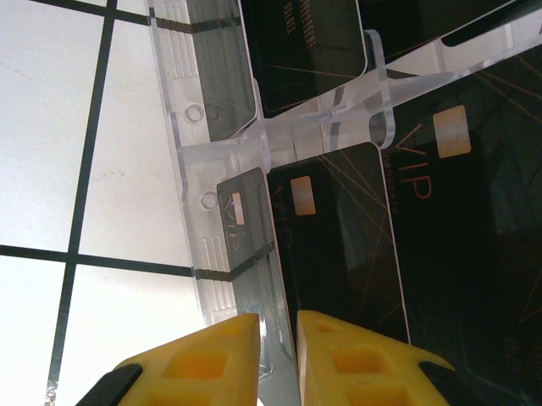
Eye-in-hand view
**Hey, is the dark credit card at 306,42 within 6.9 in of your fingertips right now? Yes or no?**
yes

